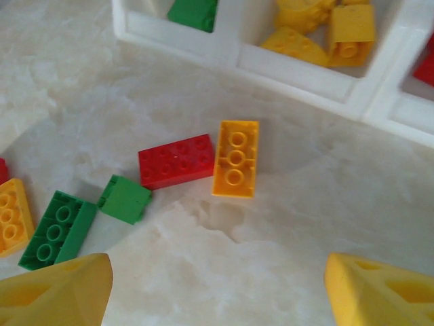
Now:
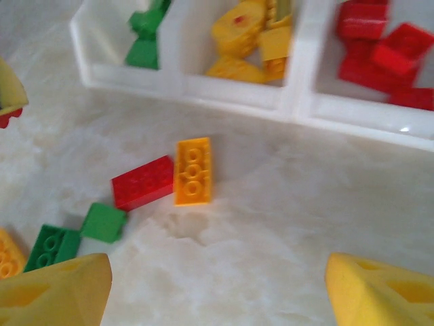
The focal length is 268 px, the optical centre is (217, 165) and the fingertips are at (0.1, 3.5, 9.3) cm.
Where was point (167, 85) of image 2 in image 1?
[218, 52]
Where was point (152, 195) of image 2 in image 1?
[186, 177]
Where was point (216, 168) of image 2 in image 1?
[260, 158]
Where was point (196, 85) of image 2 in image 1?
[254, 58]
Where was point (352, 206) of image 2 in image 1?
[410, 226]
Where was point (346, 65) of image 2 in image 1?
[429, 64]
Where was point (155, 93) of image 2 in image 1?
[199, 59]
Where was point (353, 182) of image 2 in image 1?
[415, 199]
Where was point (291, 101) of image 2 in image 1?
[368, 96]
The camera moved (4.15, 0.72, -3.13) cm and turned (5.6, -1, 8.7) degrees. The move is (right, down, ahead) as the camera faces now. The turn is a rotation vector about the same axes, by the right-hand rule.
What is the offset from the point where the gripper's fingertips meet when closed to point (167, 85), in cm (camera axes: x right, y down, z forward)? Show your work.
Same point in image 1: (218, 52)
Lens distortion: small
Corrected for the turn = (218, 52) rotated by (-5.6, 1, -8.7) degrees = (208, 82)
Disparity in x = 208 - 167 = 41 px
Pixels from centre = 208 - 217 = -9 px
Depth = (focal length · move right - pixels from centre · move ahead) / disparity = (268 · 4.15 - (-9) · (-3.13)) / 41 = (1112.2 - 28.17) / 41 = 1084.03 / 41 = 26.4 cm
Right of the camera = (x - centre x) · depth / focal length = (167 - 217) · 26.4 / 268 = -4.9 cm
Down from the camera = (y - centre y) · depth / focal length = (85 - 165) · 26.4 / 268 = -7.9 cm
From the fingertips = (right, down, depth) - fingertips = (-4.9, -7.9, 26.4) - (0.1, 3.5, 9.3) = (-5.0, -11.4, 17.1) cm
Between the fingers? no
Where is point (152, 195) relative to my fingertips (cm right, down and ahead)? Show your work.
Same point in image 1: (186, 177)
Lens distortion: small
Corrected for the turn = (186, 177) rotated by (-5.6, 1, -8.7) degrees = (195, 208)
Disparity in x = 195 - 152 = 43 px
Pixels from centre = 195 - 217 = -22 px
Depth = (focal length · move right - pixels from centre · move ahead) / disparity = (268 · 4.15 - (-22) · (-3.13)) / 43 = (1112.2 - 68.86) / 43 = 1043.34 / 43 = 24.3 cm
Right of the camera = (x - centre x) · depth / focal length = (152 - 217) · 24.3 / 268 = -5.9 cm
Down from the camera = (y - centre y) · depth / focal length = (195 - 165) · 24.3 / 268 = 2.7 cm
From the fingertips = (right, down, depth) - fingertips = (-5.9, 2.7, 24.3) - (0.1, 3.5, 9.3) = (-6.0, -0.8, 15.0) cm
Between the fingers? no
